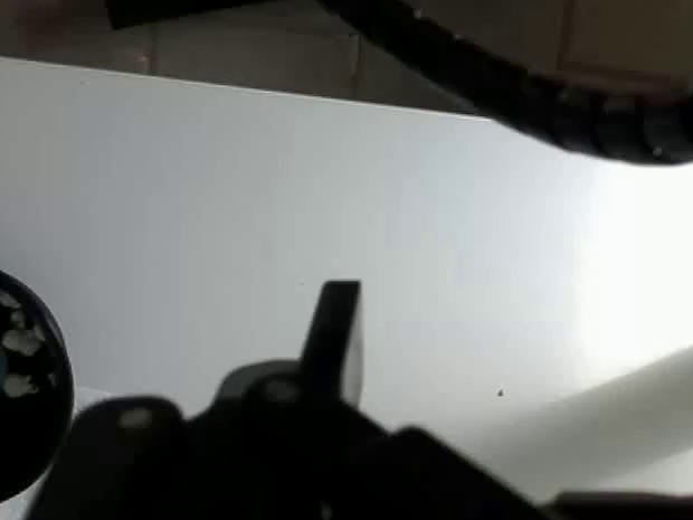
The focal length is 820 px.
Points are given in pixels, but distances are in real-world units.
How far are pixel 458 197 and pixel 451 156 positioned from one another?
0.093 ft

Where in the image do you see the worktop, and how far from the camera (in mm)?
[465,267], 555 mm

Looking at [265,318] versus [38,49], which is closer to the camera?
[265,318]

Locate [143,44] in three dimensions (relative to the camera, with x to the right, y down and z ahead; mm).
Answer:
(-314, -338, 1303)

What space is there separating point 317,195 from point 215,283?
0.313 ft

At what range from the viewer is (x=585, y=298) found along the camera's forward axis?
55.2cm

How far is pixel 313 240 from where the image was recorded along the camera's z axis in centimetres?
56.2

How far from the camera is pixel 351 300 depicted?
0.491ft

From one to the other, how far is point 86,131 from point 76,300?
0.118m

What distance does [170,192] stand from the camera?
0.564 meters

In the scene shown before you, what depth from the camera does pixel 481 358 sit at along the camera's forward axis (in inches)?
22.44

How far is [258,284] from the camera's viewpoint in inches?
22.58

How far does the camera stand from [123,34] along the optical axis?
129.9 centimetres

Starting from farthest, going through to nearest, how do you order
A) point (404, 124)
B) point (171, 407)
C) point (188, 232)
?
point (188, 232), point (404, 124), point (171, 407)

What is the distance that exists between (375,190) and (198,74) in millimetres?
836

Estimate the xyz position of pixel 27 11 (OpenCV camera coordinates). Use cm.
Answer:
(-48.9, -38.5, 130.5)

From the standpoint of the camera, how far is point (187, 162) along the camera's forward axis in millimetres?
558

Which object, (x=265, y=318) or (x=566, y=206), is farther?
(x=265, y=318)
